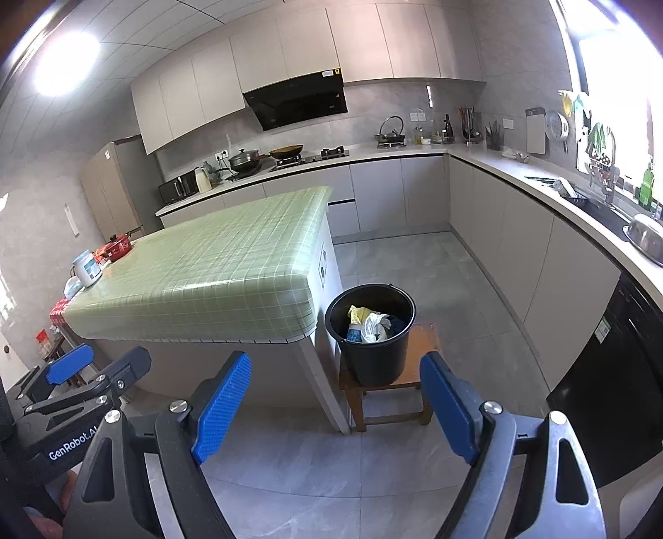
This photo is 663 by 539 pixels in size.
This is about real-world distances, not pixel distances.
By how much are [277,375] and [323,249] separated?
0.549 m

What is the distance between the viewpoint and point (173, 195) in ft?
7.340

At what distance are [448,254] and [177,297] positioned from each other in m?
1.944

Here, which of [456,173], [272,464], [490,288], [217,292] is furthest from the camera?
[456,173]

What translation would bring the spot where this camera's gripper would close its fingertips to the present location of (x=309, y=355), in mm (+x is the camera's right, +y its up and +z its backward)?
(-65, -150, -529)

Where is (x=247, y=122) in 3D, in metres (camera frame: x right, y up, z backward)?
(-0.884, 1.684, -2.129)

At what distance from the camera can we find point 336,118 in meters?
2.104

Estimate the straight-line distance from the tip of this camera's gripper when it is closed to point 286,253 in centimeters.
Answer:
46.6

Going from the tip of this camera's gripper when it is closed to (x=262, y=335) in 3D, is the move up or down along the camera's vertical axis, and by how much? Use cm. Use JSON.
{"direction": "down", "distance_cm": 8.0}

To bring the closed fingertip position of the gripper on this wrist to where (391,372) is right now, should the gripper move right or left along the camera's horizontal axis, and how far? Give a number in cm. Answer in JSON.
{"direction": "right", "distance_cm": 16.3}

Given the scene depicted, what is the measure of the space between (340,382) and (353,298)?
0.276 meters

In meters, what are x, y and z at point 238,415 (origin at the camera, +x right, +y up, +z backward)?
(-0.501, -0.684, -1.156)

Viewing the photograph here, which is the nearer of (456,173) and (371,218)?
(456,173)

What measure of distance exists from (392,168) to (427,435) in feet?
6.222

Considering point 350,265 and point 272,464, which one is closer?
point 272,464

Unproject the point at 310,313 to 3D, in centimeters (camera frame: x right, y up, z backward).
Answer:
(-4.9, -6.0, -55.6)

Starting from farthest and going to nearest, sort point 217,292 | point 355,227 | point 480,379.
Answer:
point 355,227 → point 480,379 → point 217,292

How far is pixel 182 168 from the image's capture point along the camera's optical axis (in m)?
2.412

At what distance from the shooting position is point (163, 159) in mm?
2320

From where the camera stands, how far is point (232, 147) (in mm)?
2296

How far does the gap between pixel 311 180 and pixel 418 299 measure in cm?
128.2

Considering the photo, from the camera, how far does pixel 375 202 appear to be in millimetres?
2103

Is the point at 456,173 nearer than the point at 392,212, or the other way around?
the point at 456,173

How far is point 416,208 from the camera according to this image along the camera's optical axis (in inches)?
82.95

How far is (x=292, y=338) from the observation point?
1.927 ft

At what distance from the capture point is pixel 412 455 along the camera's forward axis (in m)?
0.849

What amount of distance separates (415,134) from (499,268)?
1544 mm
